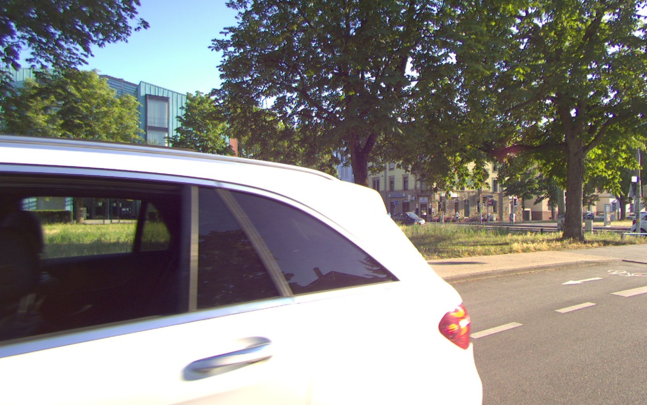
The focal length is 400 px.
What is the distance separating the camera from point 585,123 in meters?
16.6

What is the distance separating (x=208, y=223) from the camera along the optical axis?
2.25m

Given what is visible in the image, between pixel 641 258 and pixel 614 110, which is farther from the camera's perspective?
pixel 614 110

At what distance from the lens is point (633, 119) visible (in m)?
14.3

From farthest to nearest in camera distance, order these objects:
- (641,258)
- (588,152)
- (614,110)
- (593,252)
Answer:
(588,152), (614,110), (593,252), (641,258)

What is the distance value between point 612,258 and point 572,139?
6133 mm

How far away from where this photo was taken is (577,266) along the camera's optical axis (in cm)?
901

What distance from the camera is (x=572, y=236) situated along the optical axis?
48.0 feet

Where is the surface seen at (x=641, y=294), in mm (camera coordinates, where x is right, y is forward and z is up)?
(5091, 6257, -1413)

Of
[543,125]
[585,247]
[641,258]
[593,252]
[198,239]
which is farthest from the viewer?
[543,125]

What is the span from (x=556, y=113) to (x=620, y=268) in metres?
8.28

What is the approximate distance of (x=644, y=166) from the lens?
60.9 metres

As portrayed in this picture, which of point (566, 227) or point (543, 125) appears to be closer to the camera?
point (566, 227)

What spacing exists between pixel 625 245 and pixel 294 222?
1548cm

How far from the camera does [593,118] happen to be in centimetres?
1465

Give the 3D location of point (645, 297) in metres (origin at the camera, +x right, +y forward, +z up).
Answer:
(5.07, 6.15, -1.45)

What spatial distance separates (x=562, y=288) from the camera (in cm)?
666

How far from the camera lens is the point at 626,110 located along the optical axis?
14.3 meters

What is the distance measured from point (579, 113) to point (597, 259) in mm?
6669

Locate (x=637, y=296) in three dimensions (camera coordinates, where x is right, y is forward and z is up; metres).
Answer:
(4.98, 6.19, -1.44)

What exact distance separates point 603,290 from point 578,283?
0.68 meters

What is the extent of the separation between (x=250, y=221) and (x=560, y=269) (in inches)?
324

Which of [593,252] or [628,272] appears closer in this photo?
[628,272]
